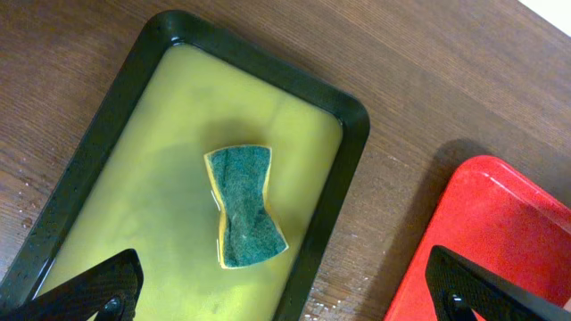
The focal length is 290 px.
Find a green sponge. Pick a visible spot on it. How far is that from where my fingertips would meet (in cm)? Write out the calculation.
Where the fingertips would meet: pixel (283, 263), depth ≈ 9.5 cm
Green sponge: pixel (251, 236), depth ≈ 22.0 cm
Ahead = object depth - fingertip depth = 22.0 - 9.5 = 12.5 cm
Right of the fingertips ≈ -2.6 cm
Down from the fingertips ≈ 2.3 cm
Straight-line distance = √(ahead² + right² + down²) = √(12.5² + (-2.6)² + 2.3²) = 13.0 cm
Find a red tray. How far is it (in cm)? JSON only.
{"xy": [500, 222], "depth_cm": 30.7}
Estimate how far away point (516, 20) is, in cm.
34.3
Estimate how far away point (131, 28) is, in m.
0.245
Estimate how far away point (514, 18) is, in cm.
34.3
